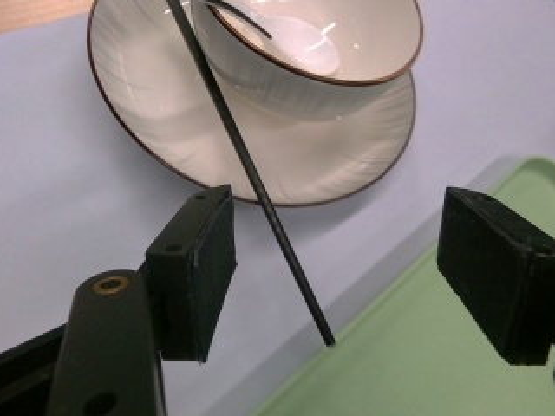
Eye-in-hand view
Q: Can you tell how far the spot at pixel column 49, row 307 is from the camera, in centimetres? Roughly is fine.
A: 16 centimetres.
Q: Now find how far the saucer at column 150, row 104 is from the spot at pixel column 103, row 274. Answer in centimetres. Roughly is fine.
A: 14 centimetres.
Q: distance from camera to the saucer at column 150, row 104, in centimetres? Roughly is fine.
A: 19 centimetres.
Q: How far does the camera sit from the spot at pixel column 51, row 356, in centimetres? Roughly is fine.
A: 7 centimetres.
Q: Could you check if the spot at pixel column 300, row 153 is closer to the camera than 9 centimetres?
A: No.
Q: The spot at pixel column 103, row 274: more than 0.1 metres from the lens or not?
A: No.
